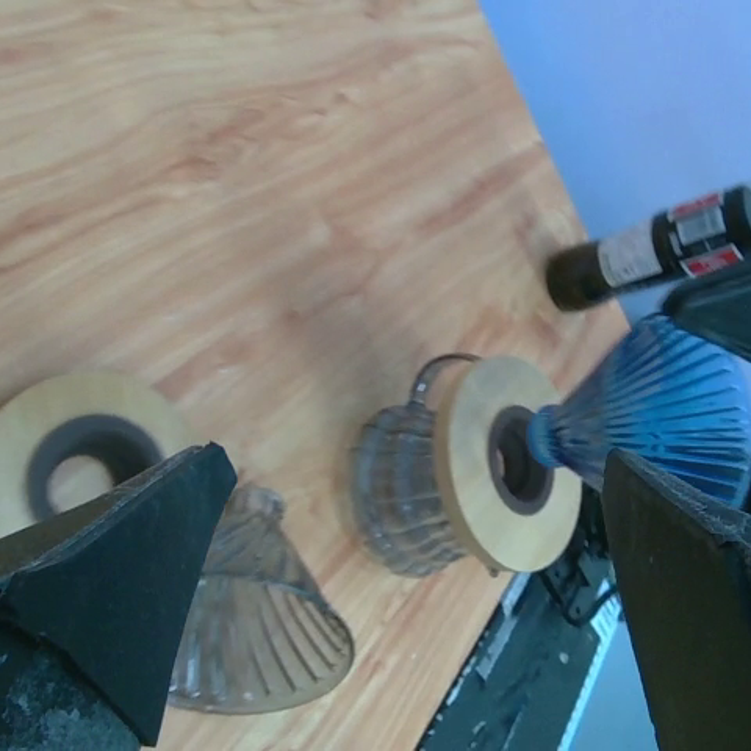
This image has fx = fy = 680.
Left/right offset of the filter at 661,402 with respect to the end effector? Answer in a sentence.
The lateral move that lines the hand up with the filter at 661,402 is 9.9 cm right.

